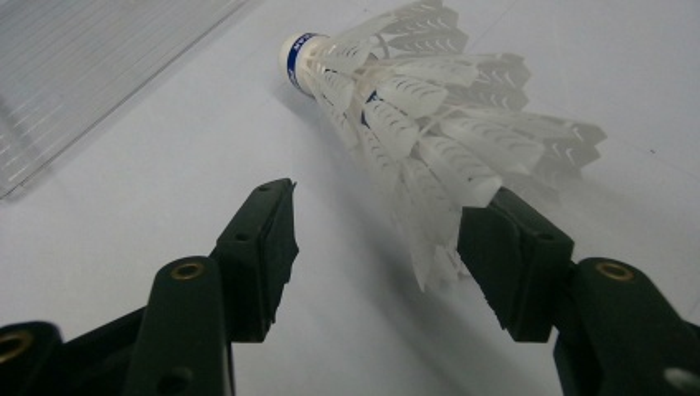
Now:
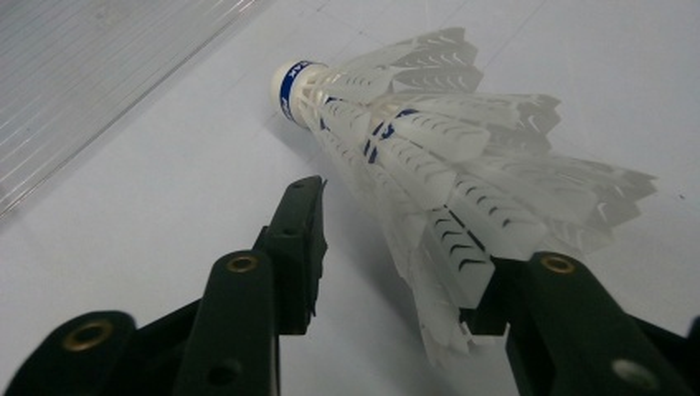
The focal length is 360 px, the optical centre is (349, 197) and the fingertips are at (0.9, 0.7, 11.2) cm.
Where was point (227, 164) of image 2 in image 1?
[239, 127]
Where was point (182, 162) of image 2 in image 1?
[200, 125]
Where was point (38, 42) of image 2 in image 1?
[70, 19]
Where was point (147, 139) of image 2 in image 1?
[169, 105]
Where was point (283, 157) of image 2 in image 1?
[289, 122]
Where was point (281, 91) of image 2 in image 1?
[288, 63]
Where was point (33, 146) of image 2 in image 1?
[65, 110]
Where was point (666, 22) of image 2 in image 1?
out of view
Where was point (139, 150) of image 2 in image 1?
[162, 115]
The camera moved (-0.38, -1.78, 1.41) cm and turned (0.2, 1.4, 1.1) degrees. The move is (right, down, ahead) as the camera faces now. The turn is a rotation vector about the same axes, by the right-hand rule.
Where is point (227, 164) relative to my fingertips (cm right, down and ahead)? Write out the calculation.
In image 1: (239, 127)
Lens distortion: small
With the camera's turn undone = (239, 127) rotated by (-0.2, -1.4, -1.1) degrees = (228, 130)
Shift in y = 130 - 164 = -34 px
Pixels from centre = 130 - 197 = -67 px
Depth = (focal length * move down - pixels from centre * move ahead) / shift = (360 * (-1.78) - (-67) * 1.41) / (-34) = (-640.8 - (-94.47)) / (-34) = -546.33 / (-34) = 16.1 cm
Right of the camera = (x - centre x) * depth / focal length = (227 - 349) * 16.1 / 360 = -5.5 cm
Down from the camera = (y - centre y) * depth / focal length = (164 - 197) * 16.1 / 360 = -1.5 cm
Offset = (right, down, depth) - fingertips = (-5.5, -1.5, 16.1) - (0.9, 0.7, 11.2) = (-6.4, -2.2, 4.9) cm
Is that point where the fingertips would close? no
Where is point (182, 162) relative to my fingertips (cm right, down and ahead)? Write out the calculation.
In image 1: (200, 125)
Lens distortion: small
With the camera's turn undone = (200, 125) rotated by (-0.2, -1.4, -1.1) degrees = (188, 129)
Shift in y = 129 - 162 = -33 px
Pixels from centre = 129 - 197 = -68 px
Depth = (focal length * move down - pixels from centre * move ahead) / shift = (360 * (-1.78) - (-68) * 1.41) / (-33) = (-640.8 - (-95.88)) / (-33) = -544.92 / (-33) = 16.5 cm
Right of the camera = (x - centre x) * depth / focal length = (182 - 349) * 16.5 / 360 = -7.7 cm
Down from the camera = (y - centre y) * depth / focal length = (162 - 197) * 16.5 / 360 = -1.6 cm
Offset = (right, down, depth) - fingertips = (-7.7, -1.6, 16.5) - (0.9, 0.7, 11.2) = (-8.6, -2.3, 5.3) cm
Is that point where the fingertips would close? no
